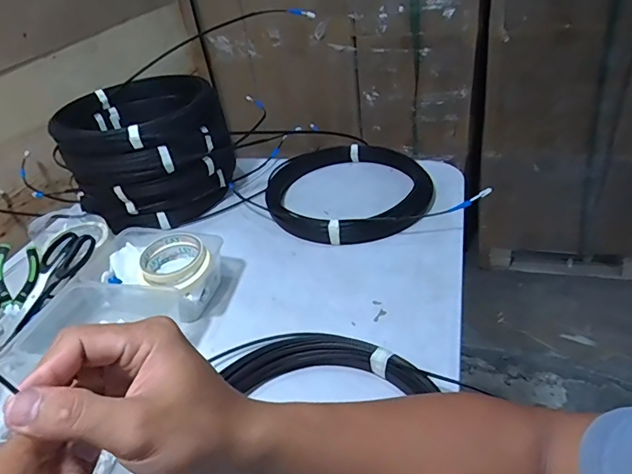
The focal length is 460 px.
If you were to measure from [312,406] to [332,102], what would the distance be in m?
1.264

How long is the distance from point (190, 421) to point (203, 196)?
2.023 ft

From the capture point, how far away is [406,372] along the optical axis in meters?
0.474

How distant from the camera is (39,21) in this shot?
0.935 m

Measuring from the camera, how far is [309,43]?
4.374 ft

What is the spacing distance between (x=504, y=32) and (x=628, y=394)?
3.273ft

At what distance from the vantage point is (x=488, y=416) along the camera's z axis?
1.106ft

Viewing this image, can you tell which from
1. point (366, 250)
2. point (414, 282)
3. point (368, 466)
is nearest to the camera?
point (368, 466)

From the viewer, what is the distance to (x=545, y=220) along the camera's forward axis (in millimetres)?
1475

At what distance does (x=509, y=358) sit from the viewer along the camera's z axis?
4.374 feet

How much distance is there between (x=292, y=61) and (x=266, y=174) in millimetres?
654

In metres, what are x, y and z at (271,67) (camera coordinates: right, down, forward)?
(-0.140, -0.534, 1.441)

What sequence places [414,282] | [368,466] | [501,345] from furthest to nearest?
[501,345] → [414,282] → [368,466]

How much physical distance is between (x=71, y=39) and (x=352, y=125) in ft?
2.655

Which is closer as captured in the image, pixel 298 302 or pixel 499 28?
pixel 298 302

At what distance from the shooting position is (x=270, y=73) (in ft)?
4.787

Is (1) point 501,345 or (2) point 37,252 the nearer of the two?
(2) point 37,252

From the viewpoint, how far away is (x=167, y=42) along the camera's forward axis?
1310 millimetres

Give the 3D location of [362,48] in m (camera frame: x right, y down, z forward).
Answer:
(0.135, -0.542, 1.318)

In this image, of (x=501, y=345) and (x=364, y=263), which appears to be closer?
(x=364, y=263)

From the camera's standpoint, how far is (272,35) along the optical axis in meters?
1.357

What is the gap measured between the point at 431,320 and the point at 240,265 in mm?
303

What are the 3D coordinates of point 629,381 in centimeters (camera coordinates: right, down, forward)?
(83.3, 38.4, 121.5)
